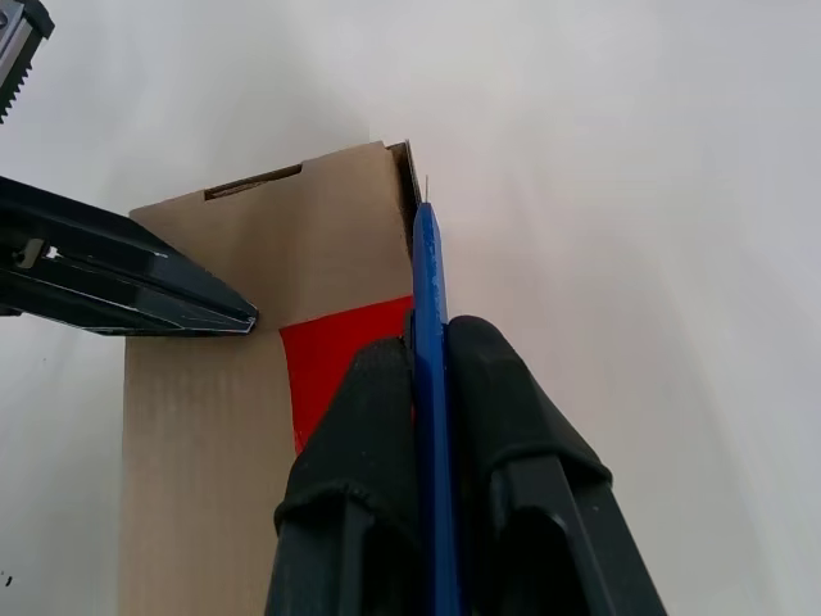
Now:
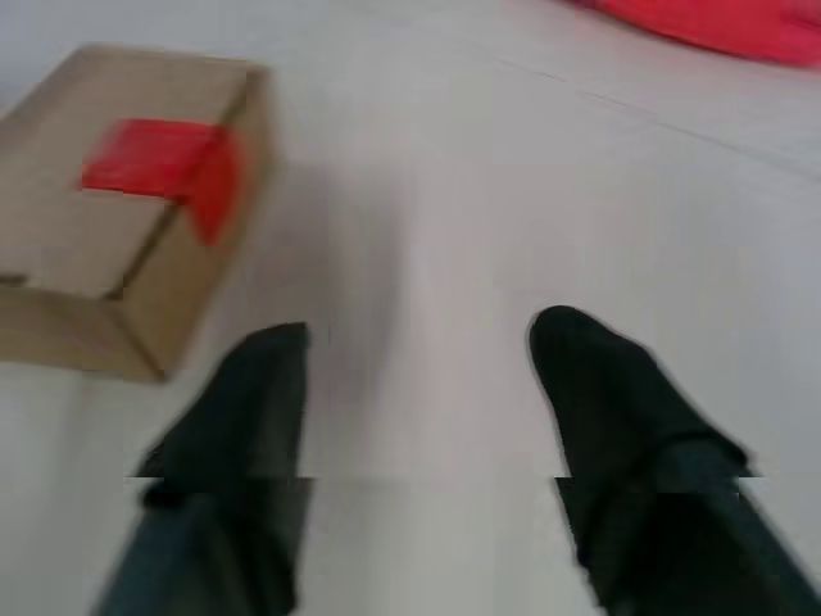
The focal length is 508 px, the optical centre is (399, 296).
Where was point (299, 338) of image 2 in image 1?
on the gripper
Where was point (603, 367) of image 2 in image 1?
on the gripper
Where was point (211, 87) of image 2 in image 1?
[373, 241]
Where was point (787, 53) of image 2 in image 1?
out of view
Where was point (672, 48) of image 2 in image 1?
out of view
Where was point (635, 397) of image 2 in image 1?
on the gripper
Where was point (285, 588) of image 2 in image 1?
on the gripper
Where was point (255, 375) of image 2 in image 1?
on the gripper
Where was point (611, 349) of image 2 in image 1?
on the gripper
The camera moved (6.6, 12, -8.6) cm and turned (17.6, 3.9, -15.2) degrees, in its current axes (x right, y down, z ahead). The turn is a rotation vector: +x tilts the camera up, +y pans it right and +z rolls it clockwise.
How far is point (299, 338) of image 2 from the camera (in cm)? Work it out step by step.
Match in image 1: it moves with the camera, so can't triangulate
Depth by eye ≈ 9.0 cm
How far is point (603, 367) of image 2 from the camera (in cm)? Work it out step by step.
Match in image 1: it moves with the camera, so can't triangulate
Depth by eye ≈ 7.4 cm
